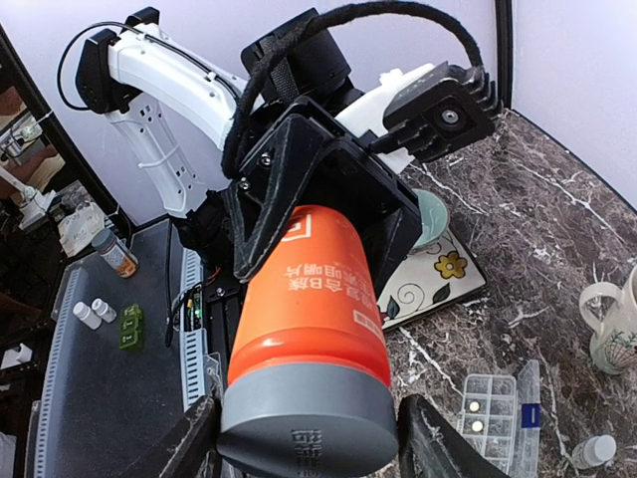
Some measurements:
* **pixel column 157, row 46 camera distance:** 28.8 centimetres
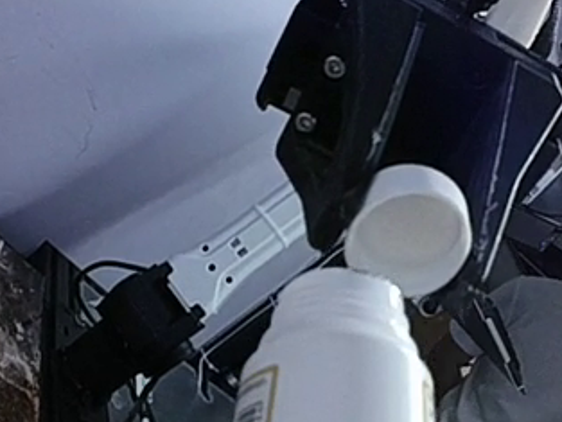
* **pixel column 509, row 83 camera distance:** 16.6 centimetres
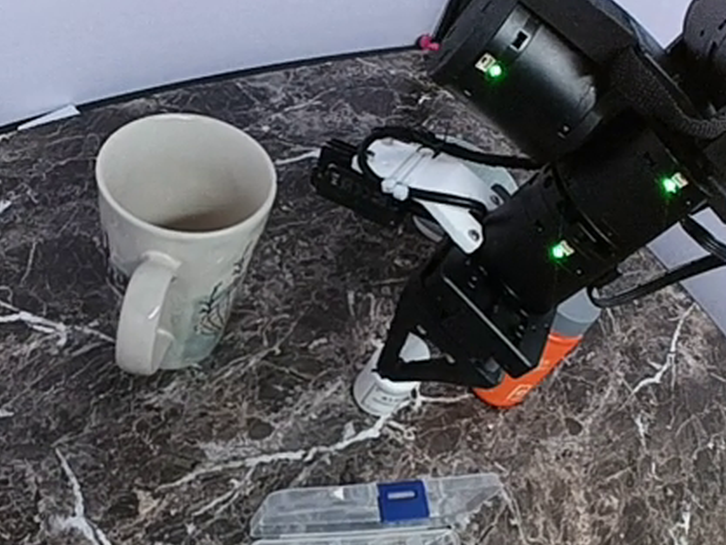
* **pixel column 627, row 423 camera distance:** 46.5 centimetres
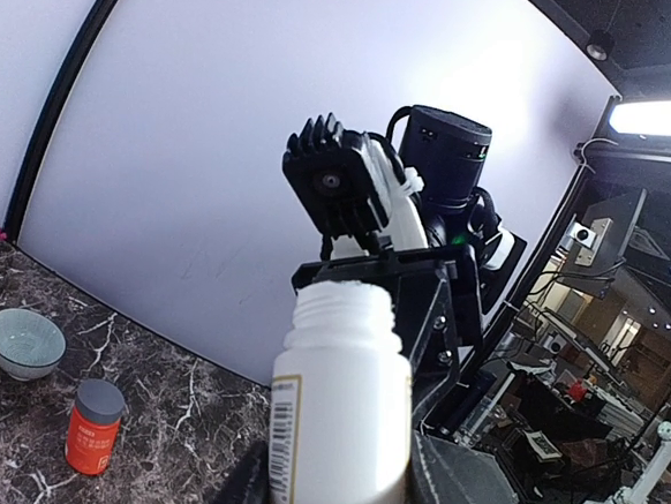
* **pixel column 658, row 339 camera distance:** 390.4 centimetres
